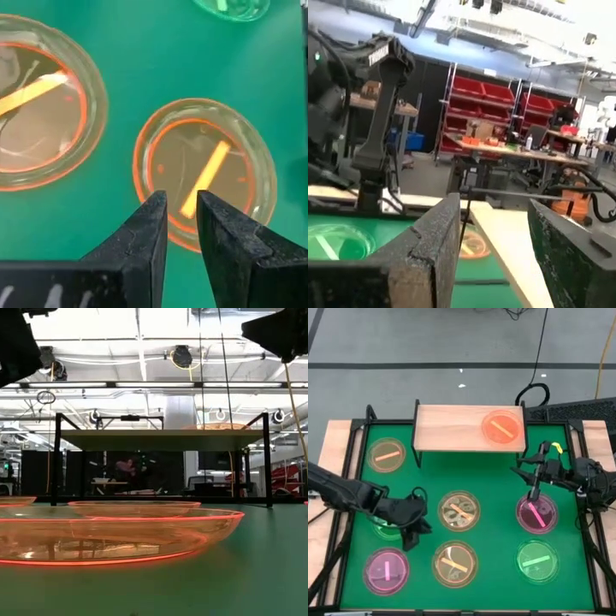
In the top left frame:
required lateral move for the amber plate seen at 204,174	right
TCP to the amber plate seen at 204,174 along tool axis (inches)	7
